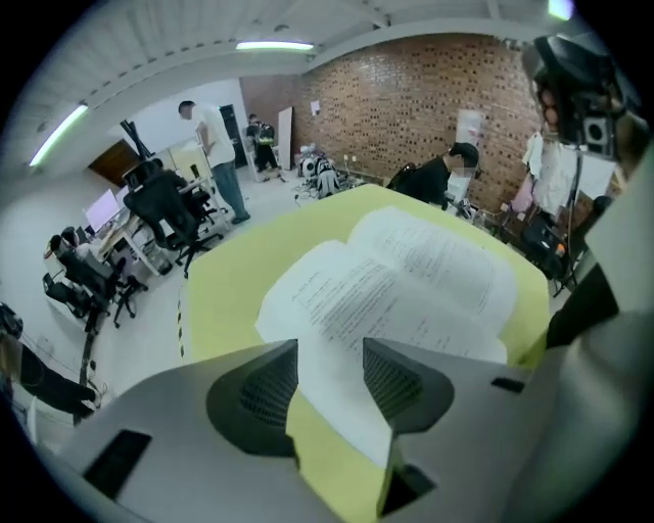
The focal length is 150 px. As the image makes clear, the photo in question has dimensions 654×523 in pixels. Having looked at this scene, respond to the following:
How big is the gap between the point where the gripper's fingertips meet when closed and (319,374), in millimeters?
92

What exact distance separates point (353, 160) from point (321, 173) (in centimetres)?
136.0

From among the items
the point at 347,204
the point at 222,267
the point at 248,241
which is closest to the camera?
the point at 222,267

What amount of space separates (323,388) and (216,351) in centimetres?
16.2

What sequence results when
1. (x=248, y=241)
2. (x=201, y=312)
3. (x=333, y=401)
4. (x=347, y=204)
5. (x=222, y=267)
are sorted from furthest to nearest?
(x=347, y=204), (x=248, y=241), (x=222, y=267), (x=201, y=312), (x=333, y=401)

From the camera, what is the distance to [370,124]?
2163 mm

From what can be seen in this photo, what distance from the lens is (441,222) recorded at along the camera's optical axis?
1.141 ft

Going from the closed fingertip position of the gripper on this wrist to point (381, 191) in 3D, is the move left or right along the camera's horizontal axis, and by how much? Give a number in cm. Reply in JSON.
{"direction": "right", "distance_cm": 16.5}

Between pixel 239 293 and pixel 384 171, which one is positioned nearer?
pixel 239 293

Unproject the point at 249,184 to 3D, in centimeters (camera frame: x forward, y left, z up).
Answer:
(352.8, 213.7, 209.9)

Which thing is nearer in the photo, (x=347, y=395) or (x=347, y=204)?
(x=347, y=395)

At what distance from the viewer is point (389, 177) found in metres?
2.530

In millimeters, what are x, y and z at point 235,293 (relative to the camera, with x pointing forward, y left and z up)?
(251, 173, -54)

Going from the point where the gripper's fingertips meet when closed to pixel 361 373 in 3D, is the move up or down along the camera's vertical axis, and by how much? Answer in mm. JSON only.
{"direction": "down", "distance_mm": 71}

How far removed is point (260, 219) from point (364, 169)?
229.4 centimetres

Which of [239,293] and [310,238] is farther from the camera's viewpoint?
[310,238]

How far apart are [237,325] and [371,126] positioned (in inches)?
131.87

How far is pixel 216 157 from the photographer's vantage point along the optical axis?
130.2 centimetres

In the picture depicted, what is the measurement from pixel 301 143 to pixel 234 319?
5.062m

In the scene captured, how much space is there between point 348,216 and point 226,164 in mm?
1970

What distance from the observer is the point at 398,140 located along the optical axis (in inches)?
79.10

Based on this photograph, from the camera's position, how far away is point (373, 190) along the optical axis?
19.24 inches

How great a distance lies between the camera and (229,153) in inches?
54.61

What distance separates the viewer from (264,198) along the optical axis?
103.11 inches

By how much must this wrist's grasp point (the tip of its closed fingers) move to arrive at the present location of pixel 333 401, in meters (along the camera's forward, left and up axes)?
(0.026, 0.005, -0.099)

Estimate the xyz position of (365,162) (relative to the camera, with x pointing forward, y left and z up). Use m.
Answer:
(2.743, -0.689, 2.035)

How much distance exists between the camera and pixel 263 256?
31.4 centimetres
